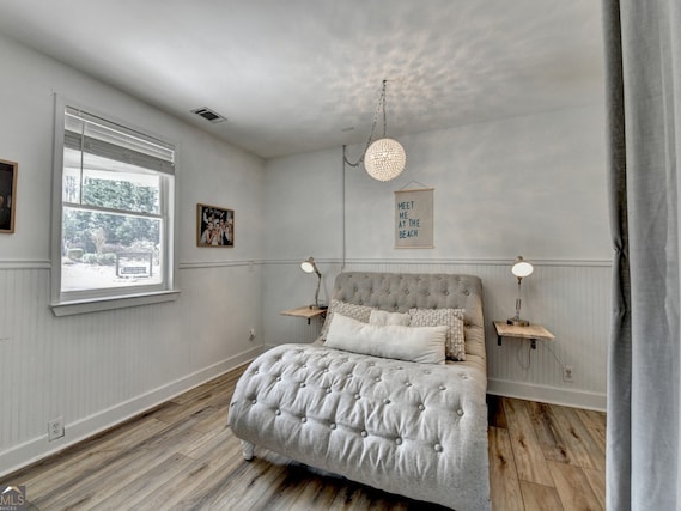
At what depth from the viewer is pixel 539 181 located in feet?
9.34

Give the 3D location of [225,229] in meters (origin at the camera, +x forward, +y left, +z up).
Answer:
(3.39, 1.28, 0.29)

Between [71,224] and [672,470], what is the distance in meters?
2.92

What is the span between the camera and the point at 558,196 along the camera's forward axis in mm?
2788

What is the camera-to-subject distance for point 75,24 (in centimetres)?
168

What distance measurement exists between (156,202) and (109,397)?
1610 millimetres

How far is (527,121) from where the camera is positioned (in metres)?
2.89

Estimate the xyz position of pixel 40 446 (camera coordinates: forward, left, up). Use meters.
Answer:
(1.87, 1.88, -1.19)

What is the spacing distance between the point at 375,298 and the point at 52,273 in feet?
8.21

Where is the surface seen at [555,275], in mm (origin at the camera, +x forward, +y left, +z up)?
(2785, -1908, -181)

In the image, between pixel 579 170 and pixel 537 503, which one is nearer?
pixel 537 503

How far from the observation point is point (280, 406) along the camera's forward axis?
5.62ft

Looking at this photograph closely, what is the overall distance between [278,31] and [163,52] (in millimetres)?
775

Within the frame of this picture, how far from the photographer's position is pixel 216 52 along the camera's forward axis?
1935mm

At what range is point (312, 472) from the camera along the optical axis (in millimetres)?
1830

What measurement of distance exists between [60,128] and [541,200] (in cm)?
378

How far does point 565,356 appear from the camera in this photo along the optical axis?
2740 mm

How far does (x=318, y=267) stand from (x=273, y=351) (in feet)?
5.69

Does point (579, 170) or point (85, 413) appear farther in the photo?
point (579, 170)

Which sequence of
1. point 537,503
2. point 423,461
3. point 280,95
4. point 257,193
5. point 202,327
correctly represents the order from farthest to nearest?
1. point 257,193
2. point 202,327
3. point 280,95
4. point 537,503
5. point 423,461

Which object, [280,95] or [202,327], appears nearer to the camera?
[280,95]

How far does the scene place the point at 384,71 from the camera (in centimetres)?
217

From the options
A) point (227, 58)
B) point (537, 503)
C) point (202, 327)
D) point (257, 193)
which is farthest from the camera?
point (257, 193)
